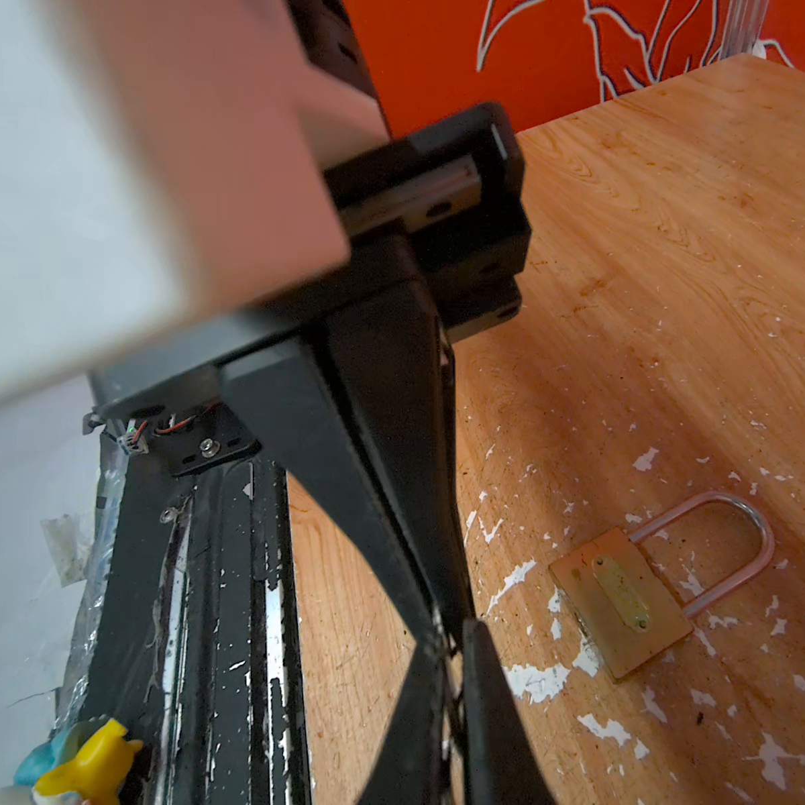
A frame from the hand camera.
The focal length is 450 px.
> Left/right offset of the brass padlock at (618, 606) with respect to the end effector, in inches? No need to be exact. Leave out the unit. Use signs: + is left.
-3
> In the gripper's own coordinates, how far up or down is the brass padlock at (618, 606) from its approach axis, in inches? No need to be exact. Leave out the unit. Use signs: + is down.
4
